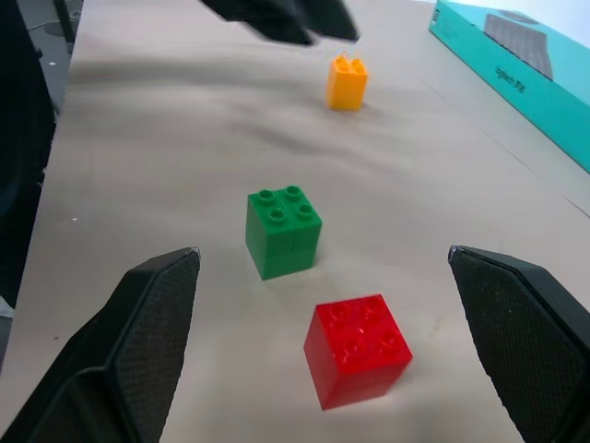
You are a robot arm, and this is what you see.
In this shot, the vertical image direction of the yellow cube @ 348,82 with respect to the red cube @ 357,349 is up.
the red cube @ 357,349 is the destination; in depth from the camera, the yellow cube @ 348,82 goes closer
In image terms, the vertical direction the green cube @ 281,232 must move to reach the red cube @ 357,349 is down.
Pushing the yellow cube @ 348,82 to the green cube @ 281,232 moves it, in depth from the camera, closer
